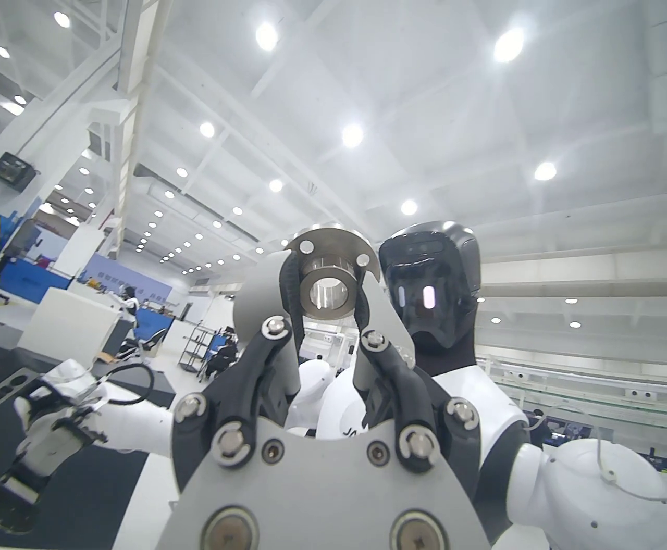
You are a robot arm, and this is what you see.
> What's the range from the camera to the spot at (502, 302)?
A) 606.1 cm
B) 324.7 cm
A
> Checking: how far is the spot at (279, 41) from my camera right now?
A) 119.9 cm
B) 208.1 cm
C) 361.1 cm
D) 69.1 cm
C
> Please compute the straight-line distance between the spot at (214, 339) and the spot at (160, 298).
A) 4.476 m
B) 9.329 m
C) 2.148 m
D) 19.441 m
C
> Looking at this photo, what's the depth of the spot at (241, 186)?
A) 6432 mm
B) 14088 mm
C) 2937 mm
A
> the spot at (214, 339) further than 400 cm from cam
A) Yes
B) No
A
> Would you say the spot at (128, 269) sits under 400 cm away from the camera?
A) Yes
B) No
B
